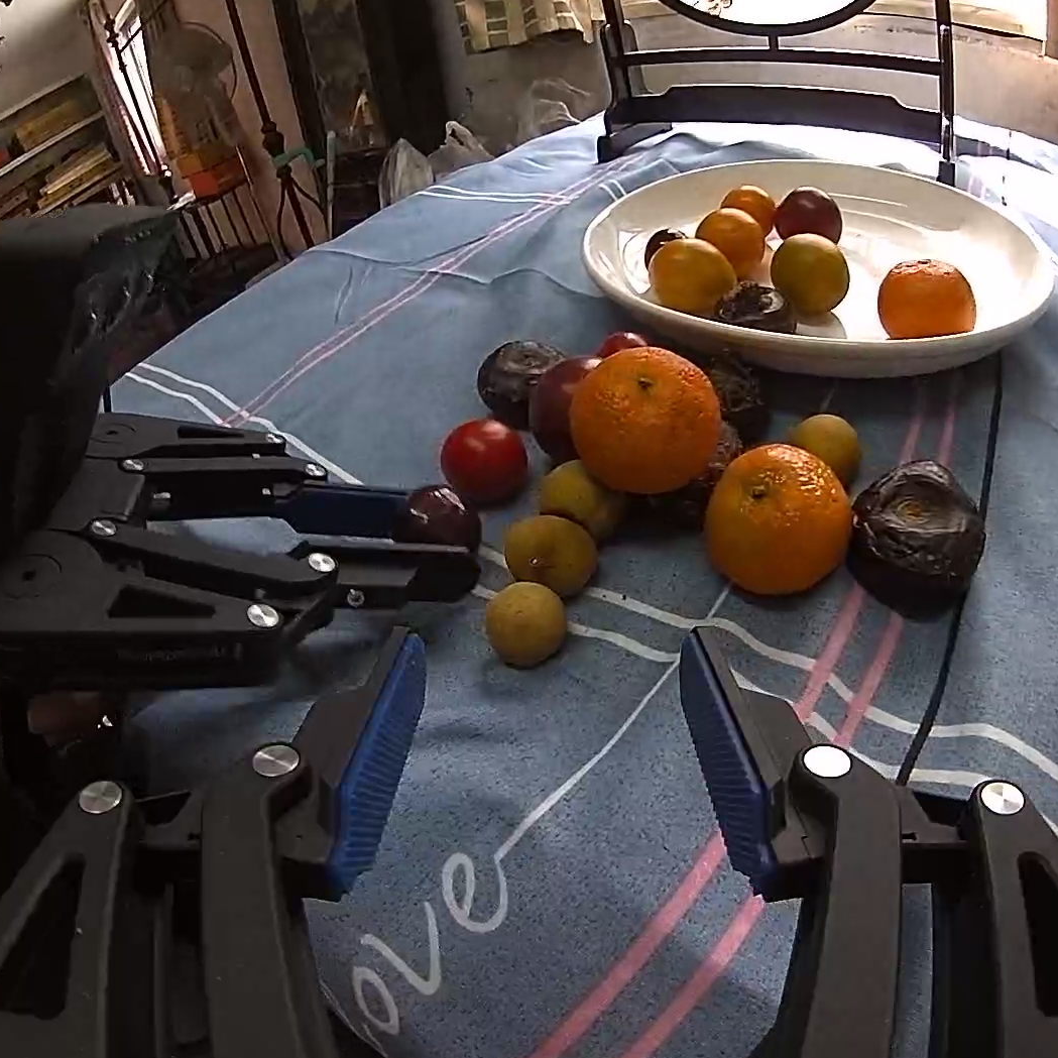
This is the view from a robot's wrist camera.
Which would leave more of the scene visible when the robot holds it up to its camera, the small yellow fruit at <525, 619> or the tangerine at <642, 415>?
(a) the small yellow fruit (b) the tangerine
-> (a) the small yellow fruit
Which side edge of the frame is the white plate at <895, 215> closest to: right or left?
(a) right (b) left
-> (a) right
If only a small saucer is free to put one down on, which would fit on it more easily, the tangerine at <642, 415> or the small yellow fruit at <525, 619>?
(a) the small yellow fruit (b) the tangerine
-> (a) the small yellow fruit
